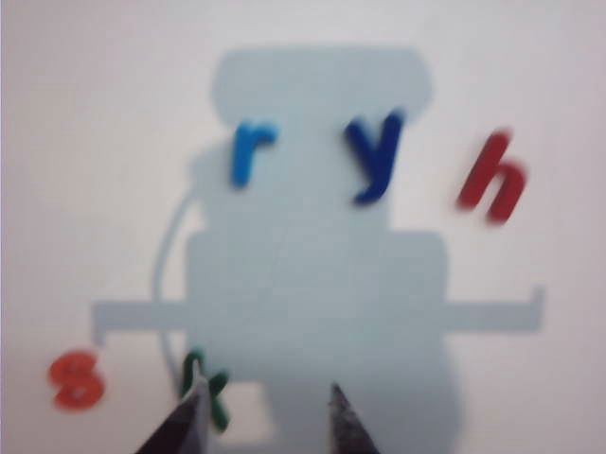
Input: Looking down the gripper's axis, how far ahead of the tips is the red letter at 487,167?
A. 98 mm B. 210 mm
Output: A.
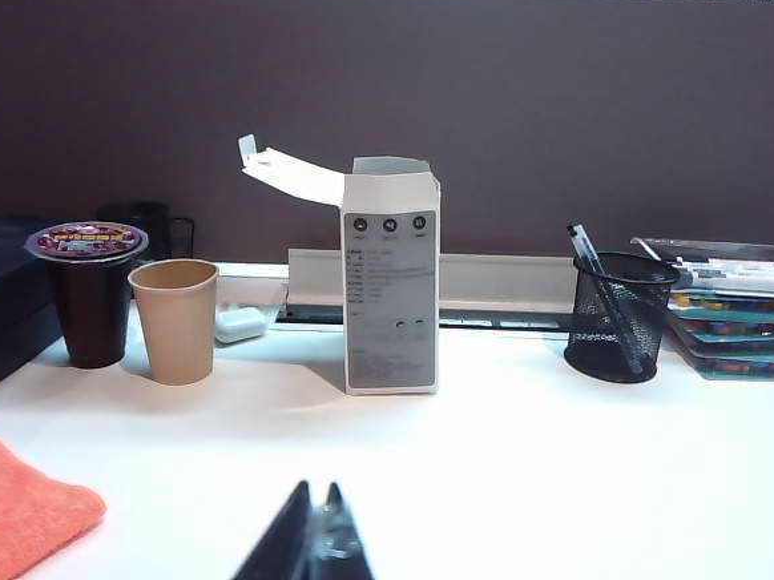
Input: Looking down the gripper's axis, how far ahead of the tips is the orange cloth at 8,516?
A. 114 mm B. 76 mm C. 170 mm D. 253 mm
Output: C.
